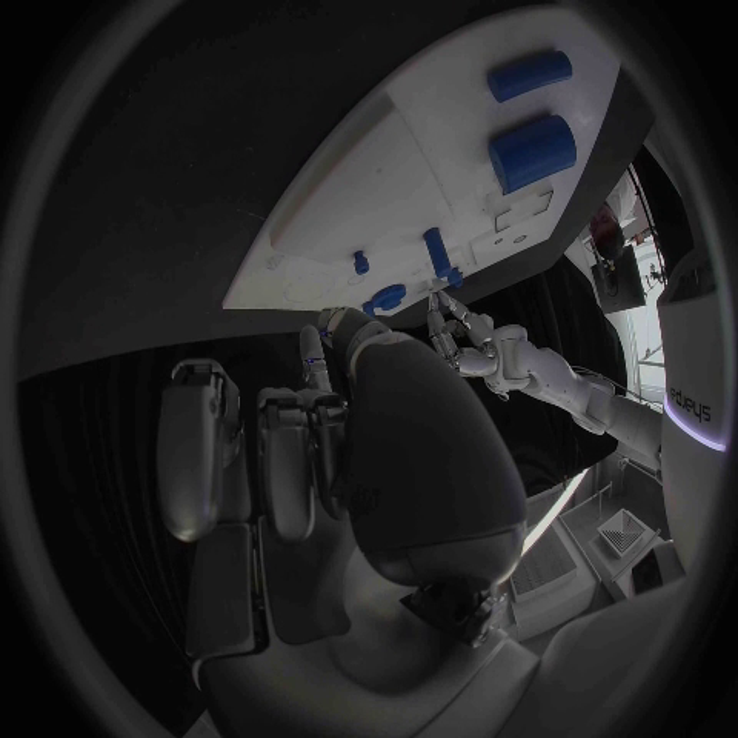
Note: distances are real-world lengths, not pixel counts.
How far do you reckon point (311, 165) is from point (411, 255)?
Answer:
Approximately 5.9 inches.
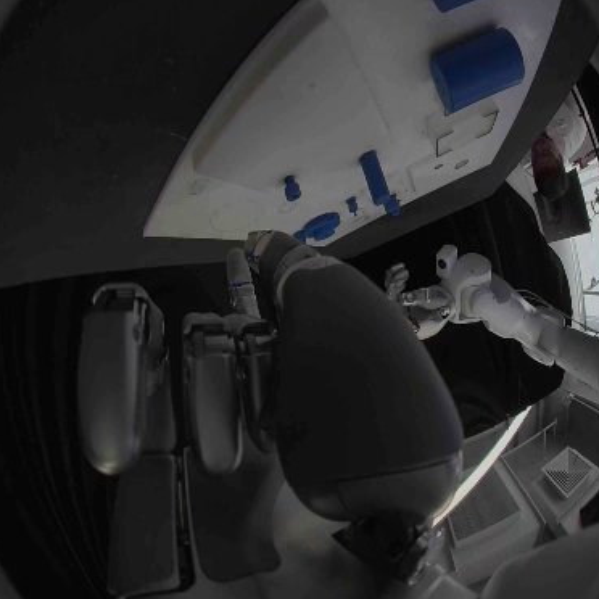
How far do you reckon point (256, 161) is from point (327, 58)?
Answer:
Approximately 2.8 inches.
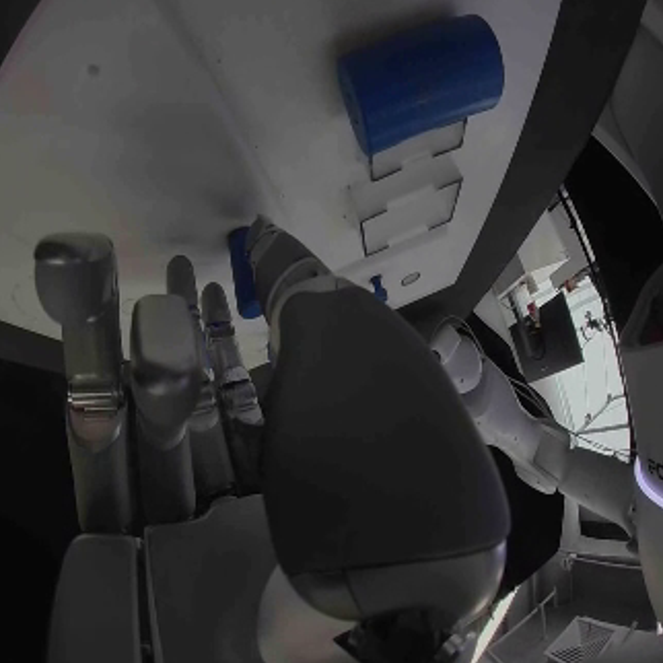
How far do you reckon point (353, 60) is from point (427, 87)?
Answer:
Approximately 1.1 inches.
